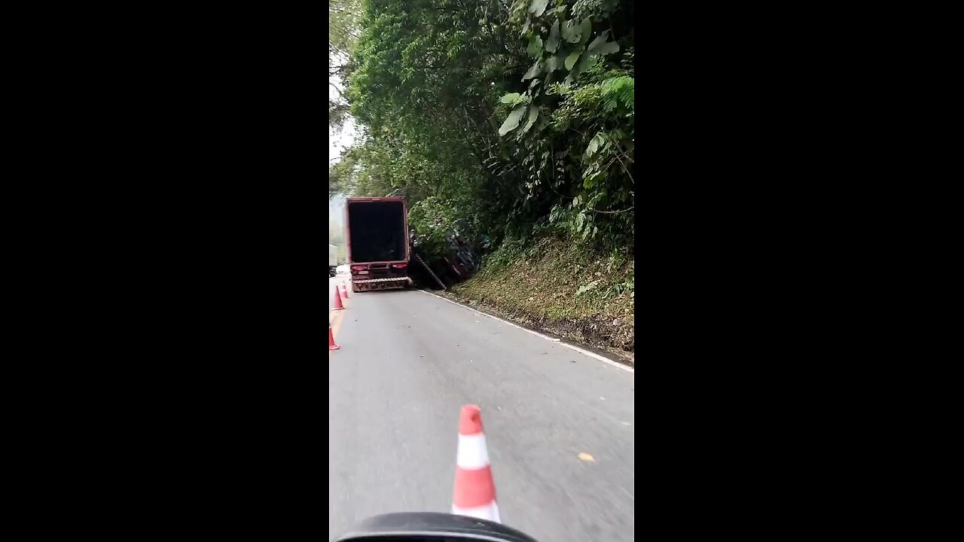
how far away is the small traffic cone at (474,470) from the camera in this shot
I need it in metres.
3.36 m
